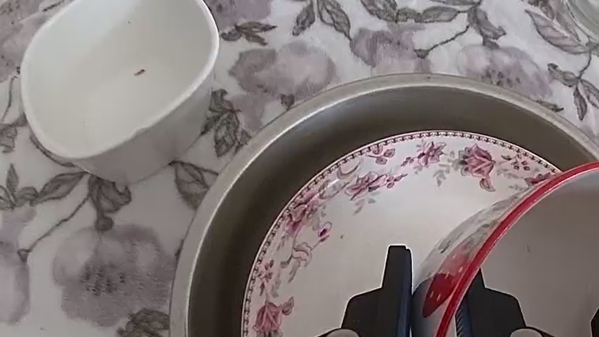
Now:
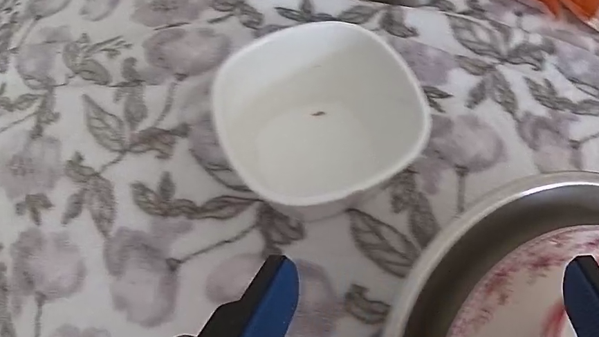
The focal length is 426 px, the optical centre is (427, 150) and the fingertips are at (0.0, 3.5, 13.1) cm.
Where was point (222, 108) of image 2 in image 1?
[30, 85]
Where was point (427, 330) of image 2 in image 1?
[233, 283]
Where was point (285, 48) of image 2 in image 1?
[88, 13]
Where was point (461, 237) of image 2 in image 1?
[249, 168]
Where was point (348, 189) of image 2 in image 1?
[130, 134]
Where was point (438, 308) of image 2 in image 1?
[241, 255]
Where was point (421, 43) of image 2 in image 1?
out of view
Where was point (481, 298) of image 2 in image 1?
[285, 235]
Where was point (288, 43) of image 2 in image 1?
[90, 7]
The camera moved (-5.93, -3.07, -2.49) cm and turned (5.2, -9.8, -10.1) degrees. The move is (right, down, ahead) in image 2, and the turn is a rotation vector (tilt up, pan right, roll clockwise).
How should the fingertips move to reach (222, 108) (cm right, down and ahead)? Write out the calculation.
In image 1: (30, 85)
Lens distortion: too large to triangulate
Estimated depth ≈ 20.0 cm
Right of the camera ≈ -10.6 cm
Down from the camera ≈ -2.1 cm
Offset = (right, down, depth) - fingertips = (-10.6, -2.1, 20.0) - (0.0, 3.5, 13.1) = (-10.6, -5.6, 6.9) cm
Would closing now pinch that exact spot? no
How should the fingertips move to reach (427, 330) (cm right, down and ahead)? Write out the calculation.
In image 1: (233, 283)
Lens distortion: too large to triangulate
Estimated depth ≈ 17.5 cm
Right of the camera ≈ 0.0 cm
Down from the camera ≈ 7.9 cm
Offset = (right, down, depth) - fingertips = (0.0, 7.9, 17.5) - (0.0, 3.5, 13.1) = (0.0, 4.4, 4.4) cm
Would closing now pinch that exact spot? no
